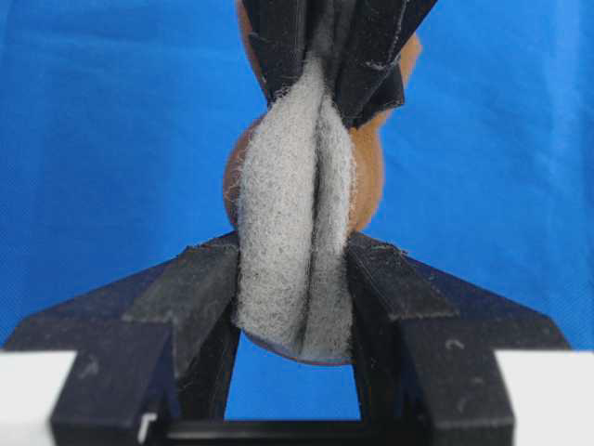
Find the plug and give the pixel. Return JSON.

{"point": null}

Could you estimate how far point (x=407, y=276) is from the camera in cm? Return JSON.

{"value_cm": 10.4}

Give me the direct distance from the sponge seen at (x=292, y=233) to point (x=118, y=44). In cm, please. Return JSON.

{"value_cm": 18.5}

